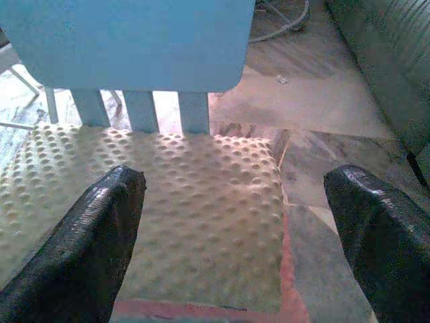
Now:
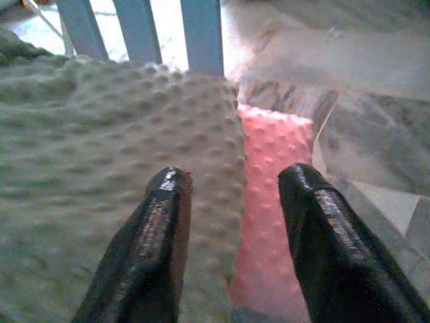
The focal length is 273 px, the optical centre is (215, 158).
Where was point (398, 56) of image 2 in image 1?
[332, 99]
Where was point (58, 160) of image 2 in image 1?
hidden
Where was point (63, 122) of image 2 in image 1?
hidden
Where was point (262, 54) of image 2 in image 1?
[223, 98]
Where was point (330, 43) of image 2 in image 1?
[279, 88]
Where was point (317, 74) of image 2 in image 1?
[271, 116]
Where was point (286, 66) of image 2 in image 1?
[245, 110]
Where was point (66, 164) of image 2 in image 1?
hidden
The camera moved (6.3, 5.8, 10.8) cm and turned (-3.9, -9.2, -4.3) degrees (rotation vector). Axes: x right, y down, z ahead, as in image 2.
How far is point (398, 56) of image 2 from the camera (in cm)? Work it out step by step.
Match in image 1: (332, 99)
Lens distortion: small
With the camera's turn undone = (332, 99) rotated by (3.9, 9.2, 4.3) degrees = (396, 85)
Parallax in y = 85 - 56 = 29 px
Pixels from centre = 85 - 158 = -73 px
Depth = (focal length * move down - pixels from centre * move ahead) / parallax = (273 * 5.8 - (-73) * 10.8) / 29 = (1583.4 - (-788.4)) / 29 = 2371.8 / 29 = 81.8 cm
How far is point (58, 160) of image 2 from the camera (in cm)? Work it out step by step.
Match in image 1: hidden, so can't triangulate
Estimated depth ~ 20.4 cm
